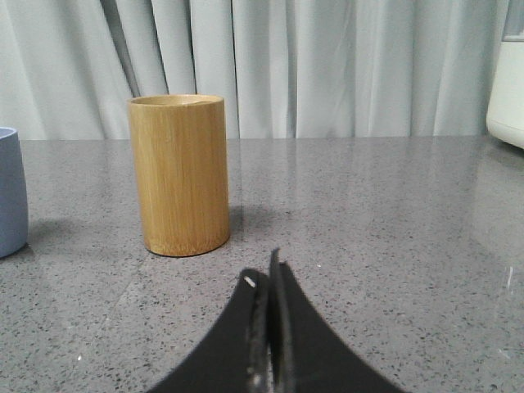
Query: How long is the bamboo cylinder at (177, 130), measured along its longest visible side?
Result: about 149 millimetres
Query: What's the bamboo cylinder at (177, 130)'s width?
Result: about 76 millimetres
Query: Along the viewing direction, how far away is the bamboo cylinder at (177, 130)?
Result: about 314 millimetres
